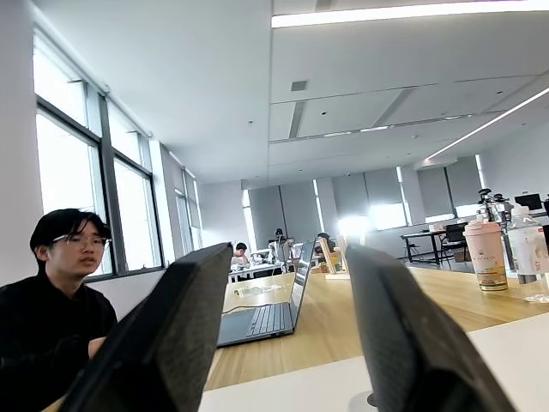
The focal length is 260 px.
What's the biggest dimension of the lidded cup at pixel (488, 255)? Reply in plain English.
Looks like 16.1 centimeters.

